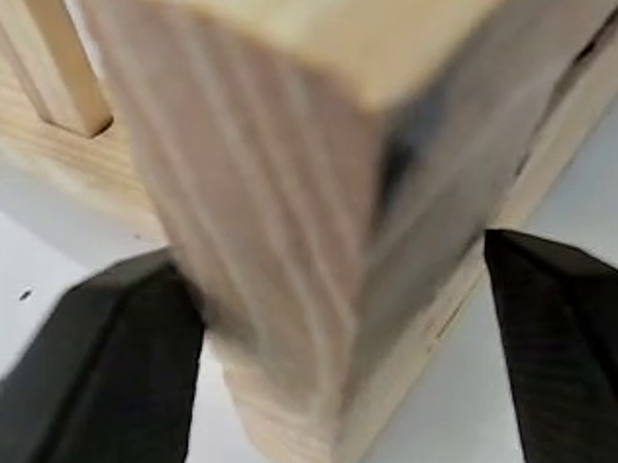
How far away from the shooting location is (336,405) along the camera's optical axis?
0.311ft

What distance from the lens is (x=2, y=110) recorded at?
218 mm

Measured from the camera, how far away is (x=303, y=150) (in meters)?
0.05

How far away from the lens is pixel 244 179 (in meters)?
0.06

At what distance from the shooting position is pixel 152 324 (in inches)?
3.05

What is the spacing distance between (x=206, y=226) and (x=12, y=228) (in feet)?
0.59

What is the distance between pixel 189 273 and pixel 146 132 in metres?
0.03

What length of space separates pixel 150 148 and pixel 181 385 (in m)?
0.04

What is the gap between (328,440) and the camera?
0.372 ft

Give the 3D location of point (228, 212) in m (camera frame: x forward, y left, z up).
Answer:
(0.066, 0.009, 0.002)

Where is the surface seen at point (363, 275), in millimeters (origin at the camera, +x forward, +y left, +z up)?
(62, -6, -5)

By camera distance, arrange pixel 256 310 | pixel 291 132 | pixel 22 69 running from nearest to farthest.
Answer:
pixel 291 132
pixel 256 310
pixel 22 69

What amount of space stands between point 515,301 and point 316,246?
40mm

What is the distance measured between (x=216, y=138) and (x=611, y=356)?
47 millimetres

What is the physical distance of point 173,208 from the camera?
0.232 ft

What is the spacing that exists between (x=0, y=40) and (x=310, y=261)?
0.539 ft

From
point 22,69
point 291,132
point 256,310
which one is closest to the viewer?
point 291,132

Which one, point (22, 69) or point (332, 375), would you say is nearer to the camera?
point (332, 375)

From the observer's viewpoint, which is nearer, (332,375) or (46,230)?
(332,375)

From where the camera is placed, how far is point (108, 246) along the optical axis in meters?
0.21

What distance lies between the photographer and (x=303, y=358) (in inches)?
3.38

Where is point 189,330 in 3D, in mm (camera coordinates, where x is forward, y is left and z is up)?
(90, 18, -15)
